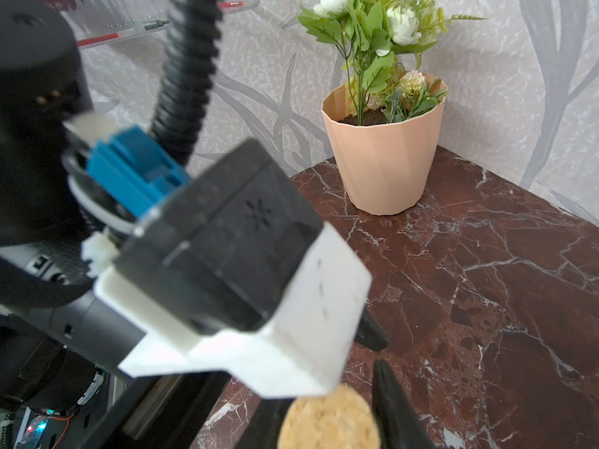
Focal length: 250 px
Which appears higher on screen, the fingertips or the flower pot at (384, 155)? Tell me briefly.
In the shot, the flower pot at (384, 155) appears higher than the fingertips.
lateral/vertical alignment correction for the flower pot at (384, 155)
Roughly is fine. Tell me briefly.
74mm to the right and 8mm up, roughly.
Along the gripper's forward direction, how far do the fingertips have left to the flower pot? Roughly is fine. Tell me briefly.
Around 318mm to go.
